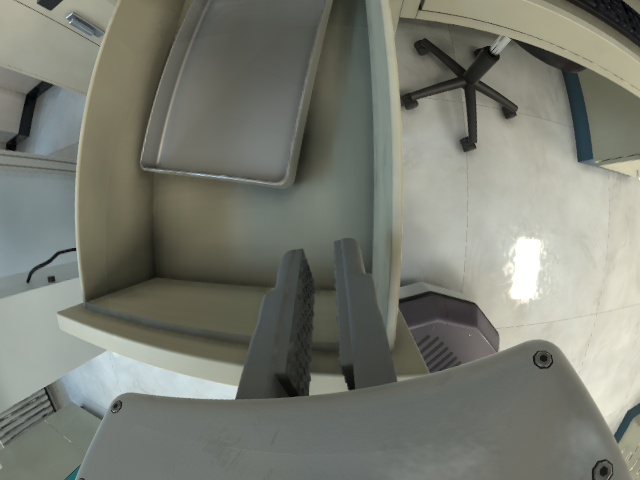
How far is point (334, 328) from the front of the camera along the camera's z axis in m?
0.160

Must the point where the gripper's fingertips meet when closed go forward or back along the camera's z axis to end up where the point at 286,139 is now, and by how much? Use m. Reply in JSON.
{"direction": "forward", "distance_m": 0.088}

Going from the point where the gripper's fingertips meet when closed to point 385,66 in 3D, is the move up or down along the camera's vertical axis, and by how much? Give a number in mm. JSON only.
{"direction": "up", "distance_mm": 102}

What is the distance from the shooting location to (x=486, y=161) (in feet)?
2.554

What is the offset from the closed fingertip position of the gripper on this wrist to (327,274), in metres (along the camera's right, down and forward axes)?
(0.005, 0.027, 0.098)

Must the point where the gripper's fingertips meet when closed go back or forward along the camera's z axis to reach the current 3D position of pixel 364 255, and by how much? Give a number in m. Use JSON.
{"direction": "forward", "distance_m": 0.093}

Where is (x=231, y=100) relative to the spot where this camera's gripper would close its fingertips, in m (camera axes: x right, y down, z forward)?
(-0.090, -0.142, 0.090)

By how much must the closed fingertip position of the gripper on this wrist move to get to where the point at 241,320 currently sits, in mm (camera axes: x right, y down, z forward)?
(-54, 49, 22)

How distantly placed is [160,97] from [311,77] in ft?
0.521

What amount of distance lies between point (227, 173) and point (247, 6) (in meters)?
0.205

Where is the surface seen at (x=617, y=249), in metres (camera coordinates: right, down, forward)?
(1.379, 0.044, 0.717)

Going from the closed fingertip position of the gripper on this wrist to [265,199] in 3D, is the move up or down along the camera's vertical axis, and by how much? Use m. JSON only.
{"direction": "up", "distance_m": 0.041}

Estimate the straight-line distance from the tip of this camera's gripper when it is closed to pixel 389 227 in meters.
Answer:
0.036

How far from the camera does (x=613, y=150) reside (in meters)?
0.507

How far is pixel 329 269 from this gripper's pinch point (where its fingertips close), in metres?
0.100

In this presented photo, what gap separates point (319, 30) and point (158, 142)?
19.7cm

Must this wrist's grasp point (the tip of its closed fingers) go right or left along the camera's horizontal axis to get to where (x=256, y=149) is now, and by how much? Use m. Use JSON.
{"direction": "left", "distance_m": 0.061}

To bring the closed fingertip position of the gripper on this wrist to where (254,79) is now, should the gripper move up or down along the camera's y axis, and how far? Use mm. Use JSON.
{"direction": "up", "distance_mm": 162}

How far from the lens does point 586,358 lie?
30.58 inches

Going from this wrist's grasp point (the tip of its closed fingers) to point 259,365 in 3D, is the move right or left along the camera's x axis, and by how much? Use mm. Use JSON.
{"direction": "left", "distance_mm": 19}
